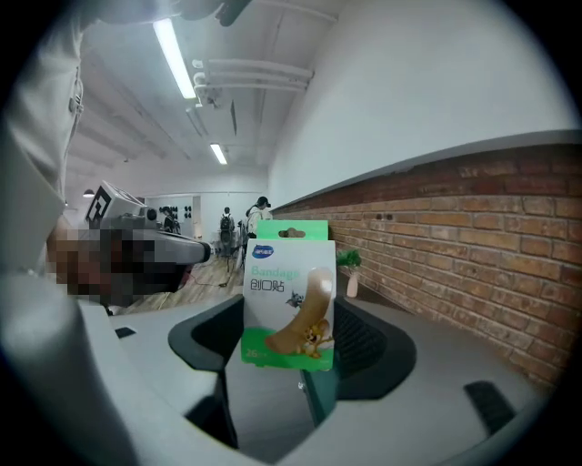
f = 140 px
Q: For this photo, is point <301, 120> or the green-and-white bandage box at <289, 296> closer to the camera? Tell me briefly.
A: Looks like the green-and-white bandage box at <289, 296>.
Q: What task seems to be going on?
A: A gripper seems to be holding or picking up a box of bandages.
Q: Any idea how far the green-and-white bandage box at <289, 296> is from point <265, 269>? Tell me briefly.
A: roughly 2.4 cm
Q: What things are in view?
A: A green-and-white bandage box, black gripper jaws, a small plant-like object, a brick wall, ceiling lights and some blurry figures in the background.
Q: From this vantage point, how far off is point <265, 269>? Tell me briefly.
A: Approximately 9.3 cm.
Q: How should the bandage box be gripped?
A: Gently by its sides, without crushing it.
